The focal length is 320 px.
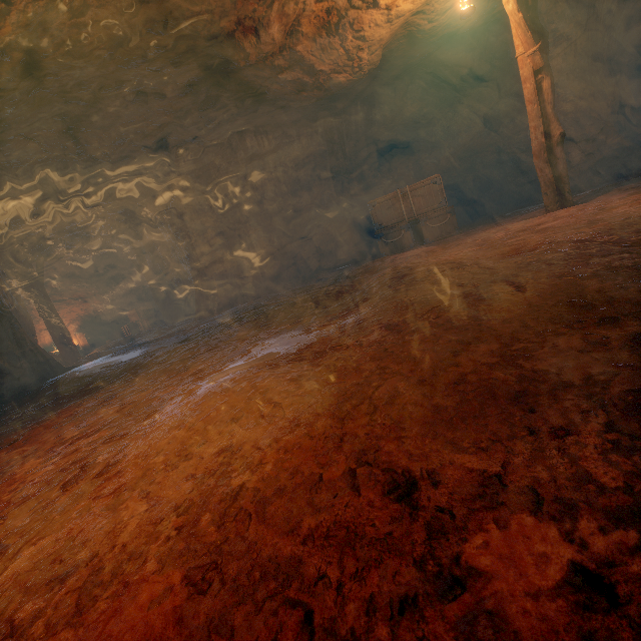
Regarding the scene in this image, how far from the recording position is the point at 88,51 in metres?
4.96

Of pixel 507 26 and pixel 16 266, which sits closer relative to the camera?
pixel 507 26

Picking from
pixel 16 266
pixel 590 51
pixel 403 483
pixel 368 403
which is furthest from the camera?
pixel 16 266

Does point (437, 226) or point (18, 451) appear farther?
point (437, 226)

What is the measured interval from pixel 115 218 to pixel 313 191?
24.6ft

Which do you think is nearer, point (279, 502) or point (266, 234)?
point (279, 502)

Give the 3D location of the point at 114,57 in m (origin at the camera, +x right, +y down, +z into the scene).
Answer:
(-3.40, -4.34, 5.29)

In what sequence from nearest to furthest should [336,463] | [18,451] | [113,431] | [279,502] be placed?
[279,502]
[336,463]
[113,431]
[18,451]

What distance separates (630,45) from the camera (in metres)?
9.83

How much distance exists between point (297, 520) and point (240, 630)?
31cm

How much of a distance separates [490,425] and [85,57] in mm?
7368

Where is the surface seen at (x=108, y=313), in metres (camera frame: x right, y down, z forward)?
(-11.31, -0.35, 17.11)

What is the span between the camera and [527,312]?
6.49 feet

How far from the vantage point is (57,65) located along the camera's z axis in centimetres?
502

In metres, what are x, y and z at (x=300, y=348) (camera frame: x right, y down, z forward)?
(-0.18, 0.25, 2.97)

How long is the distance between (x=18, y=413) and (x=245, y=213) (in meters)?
8.91

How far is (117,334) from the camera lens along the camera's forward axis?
1708 cm

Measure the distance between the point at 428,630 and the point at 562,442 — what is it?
0.71 m

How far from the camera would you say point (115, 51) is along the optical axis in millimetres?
5168

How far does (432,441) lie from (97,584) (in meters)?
1.27

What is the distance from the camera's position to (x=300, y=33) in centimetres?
640

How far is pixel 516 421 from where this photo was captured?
1185 mm

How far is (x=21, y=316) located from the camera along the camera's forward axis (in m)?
10.1
